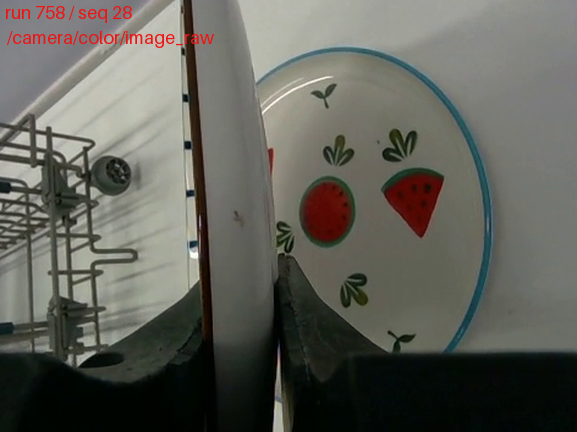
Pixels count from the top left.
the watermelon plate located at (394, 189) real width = 3.0 cm
